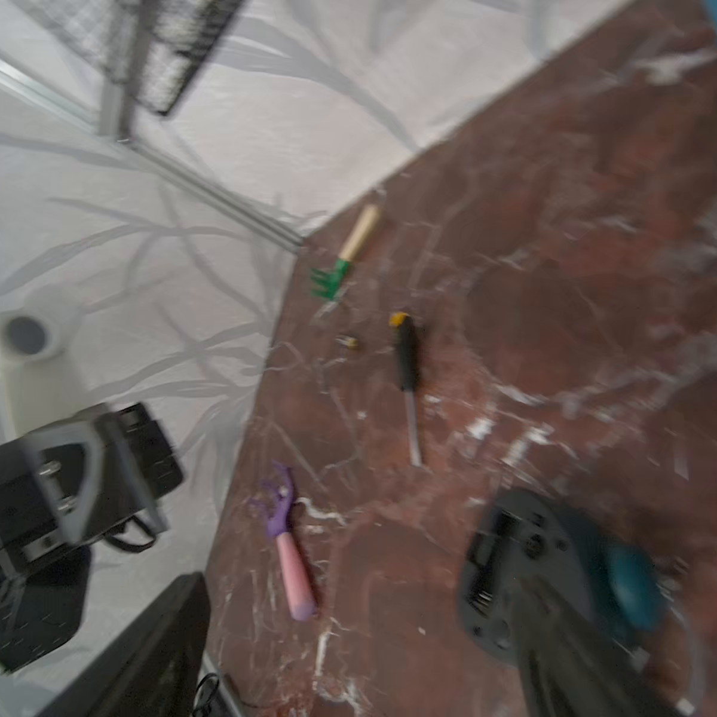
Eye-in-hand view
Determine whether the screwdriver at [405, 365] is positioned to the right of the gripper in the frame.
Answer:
yes
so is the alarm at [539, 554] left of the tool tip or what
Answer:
no
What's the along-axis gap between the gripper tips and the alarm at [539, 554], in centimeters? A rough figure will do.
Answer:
9 centimeters
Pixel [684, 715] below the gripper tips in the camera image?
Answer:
yes
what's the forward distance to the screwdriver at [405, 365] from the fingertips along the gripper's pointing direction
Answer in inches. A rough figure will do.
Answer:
12 inches
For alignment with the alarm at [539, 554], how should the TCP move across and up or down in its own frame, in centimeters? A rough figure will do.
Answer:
right 10 centimeters / down 10 centimeters
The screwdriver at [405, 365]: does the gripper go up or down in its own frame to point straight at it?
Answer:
down
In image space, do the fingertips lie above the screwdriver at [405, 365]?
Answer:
no
